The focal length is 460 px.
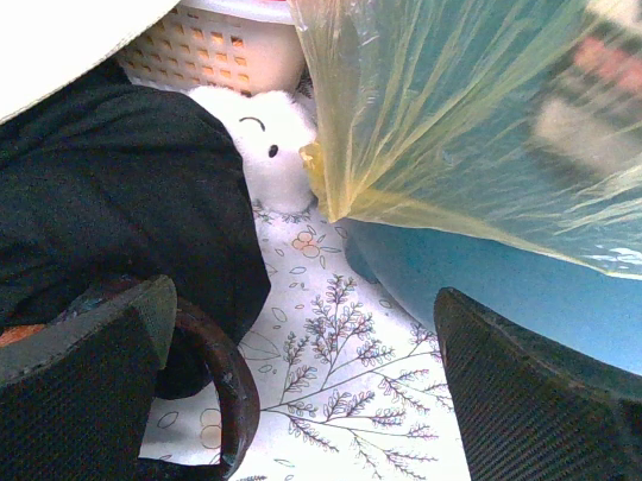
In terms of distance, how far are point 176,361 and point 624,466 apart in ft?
0.46

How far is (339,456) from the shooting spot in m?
0.20

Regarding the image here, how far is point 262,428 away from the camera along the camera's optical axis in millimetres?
203

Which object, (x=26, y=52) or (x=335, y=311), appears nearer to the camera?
(x=26, y=52)

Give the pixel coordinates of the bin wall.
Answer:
(499,296)

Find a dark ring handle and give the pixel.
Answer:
[208,403]

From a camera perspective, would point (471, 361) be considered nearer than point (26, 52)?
Yes

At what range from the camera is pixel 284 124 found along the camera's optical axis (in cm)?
23.9

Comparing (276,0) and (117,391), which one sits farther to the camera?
(276,0)

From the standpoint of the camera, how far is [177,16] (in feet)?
0.70

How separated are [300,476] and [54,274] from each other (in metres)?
0.13

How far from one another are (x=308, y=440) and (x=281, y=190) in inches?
4.87

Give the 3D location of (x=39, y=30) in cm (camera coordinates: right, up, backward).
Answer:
(-10.0, 7.5, -16.0)

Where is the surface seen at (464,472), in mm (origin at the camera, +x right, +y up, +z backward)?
(62, -100, -199)

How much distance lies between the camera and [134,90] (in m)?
0.19

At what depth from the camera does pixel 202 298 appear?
0.595ft

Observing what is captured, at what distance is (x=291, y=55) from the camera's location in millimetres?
231

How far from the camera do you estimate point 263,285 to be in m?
0.21

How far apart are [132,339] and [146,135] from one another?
0.10 m
